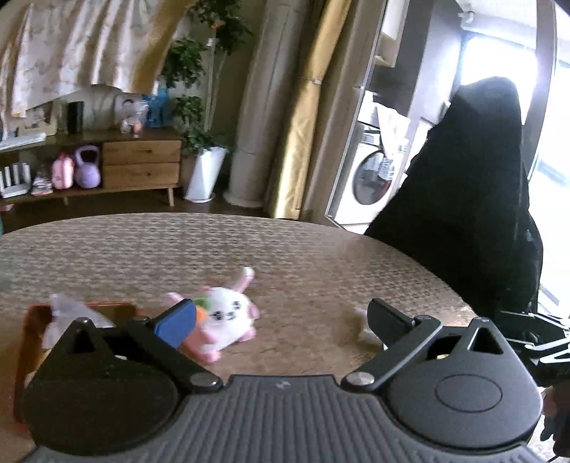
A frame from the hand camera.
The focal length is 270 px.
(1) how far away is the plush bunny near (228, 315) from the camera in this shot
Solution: Roughly 12.8 inches.
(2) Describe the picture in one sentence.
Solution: A black two-fingered gripper is in front of a grey-brown surface holding a pink and white toy and an orange-brown tray, with a plant, curtains and a white washing machine in the background.
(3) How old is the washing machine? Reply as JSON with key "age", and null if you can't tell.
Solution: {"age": null}
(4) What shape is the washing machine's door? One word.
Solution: Round
